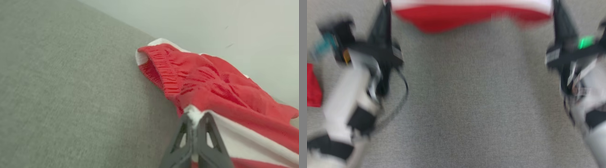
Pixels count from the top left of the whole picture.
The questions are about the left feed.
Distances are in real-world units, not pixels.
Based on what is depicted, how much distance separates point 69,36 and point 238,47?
15.58 inches

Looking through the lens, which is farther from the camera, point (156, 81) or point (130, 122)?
point (156, 81)

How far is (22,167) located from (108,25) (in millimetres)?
220

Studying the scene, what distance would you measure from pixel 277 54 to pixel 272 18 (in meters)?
0.093

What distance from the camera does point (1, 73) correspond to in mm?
182

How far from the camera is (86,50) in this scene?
24.7cm

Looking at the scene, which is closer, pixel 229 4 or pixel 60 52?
pixel 60 52

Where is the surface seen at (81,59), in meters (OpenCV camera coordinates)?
(-0.063, -0.022, 0.231)

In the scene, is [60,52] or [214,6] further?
[214,6]

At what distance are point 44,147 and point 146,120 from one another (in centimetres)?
8.2

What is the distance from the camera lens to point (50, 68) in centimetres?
20.6

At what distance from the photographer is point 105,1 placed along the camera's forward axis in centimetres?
49.2

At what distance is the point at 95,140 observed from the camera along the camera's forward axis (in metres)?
0.169

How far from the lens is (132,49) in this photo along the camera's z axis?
0.956 feet

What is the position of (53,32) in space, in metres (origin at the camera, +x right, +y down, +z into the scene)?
(-0.092, -0.050, 0.248)

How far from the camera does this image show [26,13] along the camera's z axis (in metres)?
0.254

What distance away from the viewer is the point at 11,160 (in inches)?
5.46
